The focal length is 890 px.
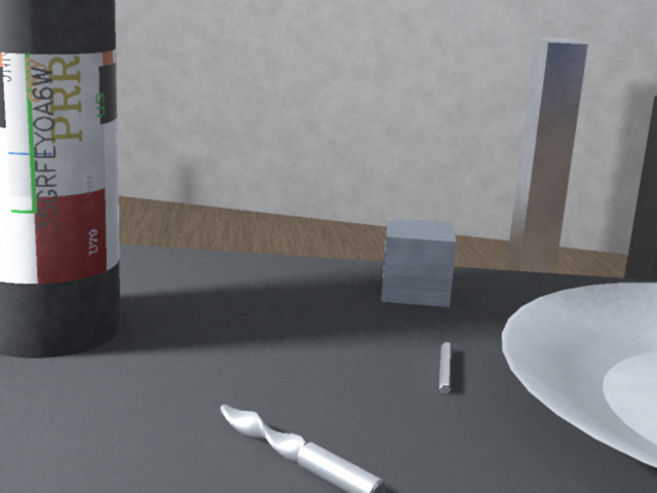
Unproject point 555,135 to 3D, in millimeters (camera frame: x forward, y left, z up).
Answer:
(2065, -527, 258)

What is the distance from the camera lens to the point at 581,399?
16.42 inches

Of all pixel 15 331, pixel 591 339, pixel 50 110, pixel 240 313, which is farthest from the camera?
pixel 240 313

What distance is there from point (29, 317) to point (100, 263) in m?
0.043

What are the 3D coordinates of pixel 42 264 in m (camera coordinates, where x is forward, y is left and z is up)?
(0.432, 0.139, -0.009)

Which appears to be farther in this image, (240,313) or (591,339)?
(240,313)

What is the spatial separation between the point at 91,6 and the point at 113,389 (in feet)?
0.586

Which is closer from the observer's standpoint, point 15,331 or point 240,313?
point 15,331

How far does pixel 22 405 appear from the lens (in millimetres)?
400

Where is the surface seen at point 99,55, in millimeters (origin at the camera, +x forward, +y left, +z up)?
(422, 109, 90)

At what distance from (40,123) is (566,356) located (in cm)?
28.3

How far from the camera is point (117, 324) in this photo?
0.479 meters

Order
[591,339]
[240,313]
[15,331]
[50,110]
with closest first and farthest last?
[50,110], [15,331], [591,339], [240,313]

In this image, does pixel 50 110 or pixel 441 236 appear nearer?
pixel 50 110

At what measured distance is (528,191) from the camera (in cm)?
210.6

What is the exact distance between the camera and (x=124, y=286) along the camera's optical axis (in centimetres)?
54.9

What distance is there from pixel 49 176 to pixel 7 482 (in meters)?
0.146

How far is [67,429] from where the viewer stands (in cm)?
38.2

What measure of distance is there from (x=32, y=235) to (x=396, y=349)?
0.197m

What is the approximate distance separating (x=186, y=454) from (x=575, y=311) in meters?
0.241

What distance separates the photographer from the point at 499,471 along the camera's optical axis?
0.370 meters

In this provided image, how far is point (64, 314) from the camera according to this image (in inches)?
17.48

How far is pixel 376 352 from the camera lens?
47.6 centimetres
